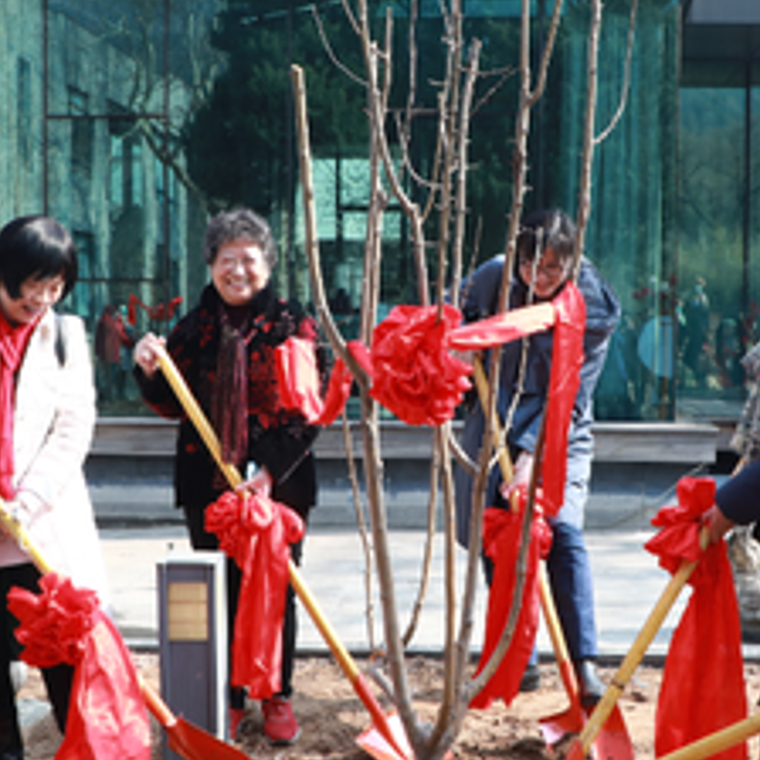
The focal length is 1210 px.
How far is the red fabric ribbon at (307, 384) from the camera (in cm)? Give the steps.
Endpoints: (273, 354), (367, 354)
Physical span ≈ 26.3 cm
Span in pixels = 367 − 273 = 94 px
Depth = focal length × physical span / span in pixels = 1210 × 26.3 / 94 = 338.5 cm
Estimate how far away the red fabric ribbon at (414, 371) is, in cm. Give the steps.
Endpoints: (423, 305), (423, 425)
Physical span ≈ 22.9 cm
Span in pixels = 425 − 305 = 120 px
Depth = focal length × physical span / span in pixels = 1210 × 22.9 / 120 = 230.9 cm
